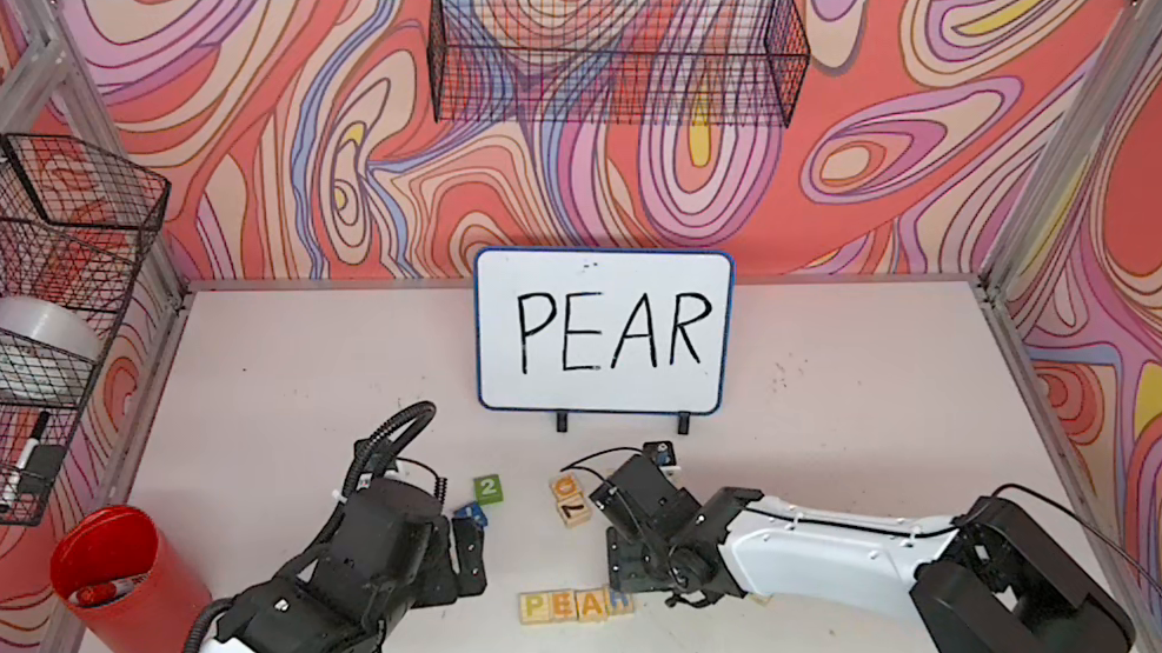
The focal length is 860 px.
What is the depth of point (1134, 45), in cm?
96.3
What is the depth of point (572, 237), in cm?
121.3
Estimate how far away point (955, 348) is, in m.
1.16
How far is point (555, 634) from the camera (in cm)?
90.9
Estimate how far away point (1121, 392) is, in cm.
100.4
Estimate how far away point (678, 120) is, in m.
1.09
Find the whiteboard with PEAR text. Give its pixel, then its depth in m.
(560, 330), 1.019 m
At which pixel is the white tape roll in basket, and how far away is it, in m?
(55, 353), 0.715 m
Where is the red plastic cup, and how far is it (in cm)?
(126, 585), 84.7 cm
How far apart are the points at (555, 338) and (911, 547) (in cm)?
55.0
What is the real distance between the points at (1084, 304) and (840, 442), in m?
0.36
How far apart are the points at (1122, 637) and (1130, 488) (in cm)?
59.2
